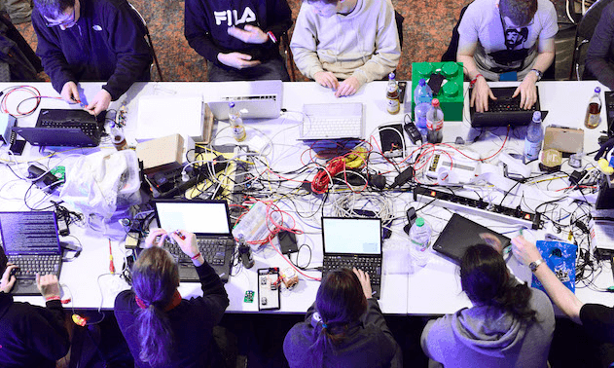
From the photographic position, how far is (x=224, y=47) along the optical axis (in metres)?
4.02

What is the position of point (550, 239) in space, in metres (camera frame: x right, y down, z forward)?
(1.10, 0.25, 2.93)

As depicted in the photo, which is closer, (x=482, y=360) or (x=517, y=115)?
(x=482, y=360)

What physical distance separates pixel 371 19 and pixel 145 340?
213 cm

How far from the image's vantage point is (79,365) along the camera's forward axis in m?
3.16

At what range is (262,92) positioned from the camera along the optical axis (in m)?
3.65

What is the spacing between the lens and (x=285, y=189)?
10.7 feet

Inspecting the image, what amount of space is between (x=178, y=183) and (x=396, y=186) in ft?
3.55

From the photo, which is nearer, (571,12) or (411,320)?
(411,320)

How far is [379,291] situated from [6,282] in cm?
169

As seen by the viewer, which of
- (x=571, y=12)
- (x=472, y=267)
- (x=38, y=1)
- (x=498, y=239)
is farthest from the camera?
(x=571, y=12)

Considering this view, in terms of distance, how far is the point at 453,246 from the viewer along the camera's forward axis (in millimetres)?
2917

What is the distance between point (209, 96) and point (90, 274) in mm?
1179

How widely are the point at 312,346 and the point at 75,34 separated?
2390mm

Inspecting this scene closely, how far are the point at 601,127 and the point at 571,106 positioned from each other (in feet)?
0.62

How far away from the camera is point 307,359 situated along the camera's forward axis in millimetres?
2402

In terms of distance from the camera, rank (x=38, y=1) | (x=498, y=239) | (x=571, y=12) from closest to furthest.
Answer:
(x=498, y=239), (x=38, y=1), (x=571, y=12)

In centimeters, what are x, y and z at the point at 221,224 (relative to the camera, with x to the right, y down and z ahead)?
(-39, 19, 303)

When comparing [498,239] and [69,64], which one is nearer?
[498,239]

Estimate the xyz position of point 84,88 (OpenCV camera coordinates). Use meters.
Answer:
(-1.27, -0.55, 3.79)

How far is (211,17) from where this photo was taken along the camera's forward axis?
387cm

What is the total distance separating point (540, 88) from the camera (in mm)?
3461

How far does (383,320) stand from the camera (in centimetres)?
268
